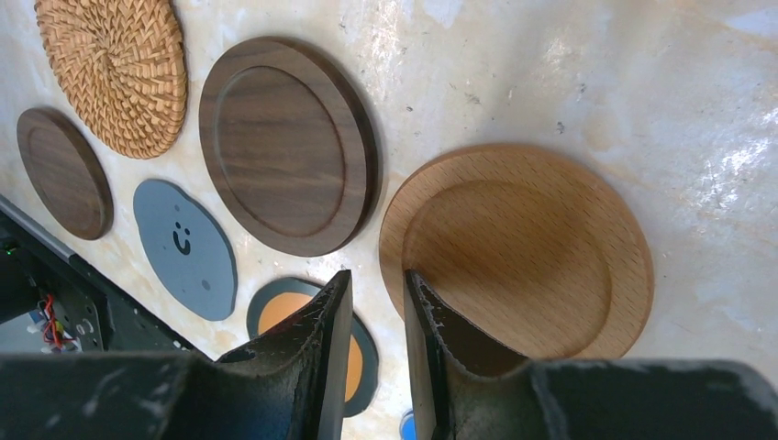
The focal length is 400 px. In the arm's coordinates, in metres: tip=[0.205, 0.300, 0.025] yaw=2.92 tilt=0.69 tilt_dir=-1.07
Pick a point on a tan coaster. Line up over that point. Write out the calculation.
Tan coaster: pixel (511, 226)
Spot straight below the gripper: (388, 268)
Gap right in the image ≈ 0.045 m
Gap up in the image ≈ 0.025 m
Image right, in the arm's axes = (cos(yaw), sin(yaw)) = (cos(2.92), sin(2.92)) = (-0.976, 0.220)
Image up, in the arm's axes = (-sin(yaw), cos(yaw)) = (-0.220, -0.976)
Move = gap right · image right + gap up · image up = 0.045 · (-0.976, 0.220) + 0.025 · (-0.220, -0.976) = (-0.049, -0.015) m
Goal = tip + move = (0.205, 0.300) + (-0.049, -0.015) = (0.156, 0.285) m
Distance to move = √((-0.049)² + (-0.015)²) = 0.051 m
Lined up to begin with (within 0.02 m)? 0.051 ≥ 0.02, so no
